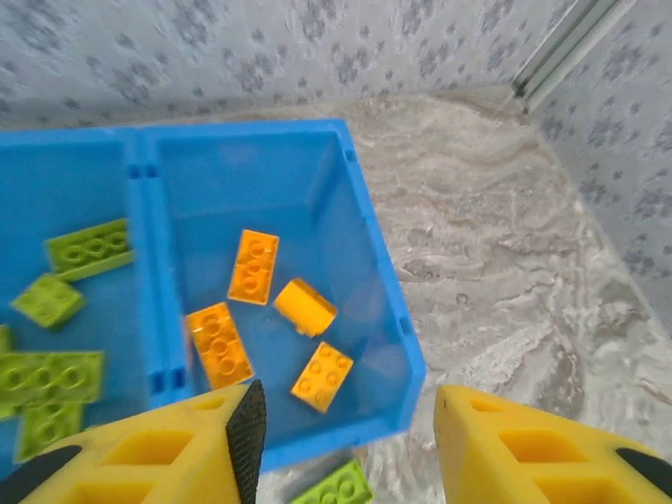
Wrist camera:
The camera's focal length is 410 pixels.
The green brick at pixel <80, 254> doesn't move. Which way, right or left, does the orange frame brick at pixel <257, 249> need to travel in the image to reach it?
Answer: Left
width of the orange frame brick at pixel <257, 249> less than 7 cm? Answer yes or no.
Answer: Yes
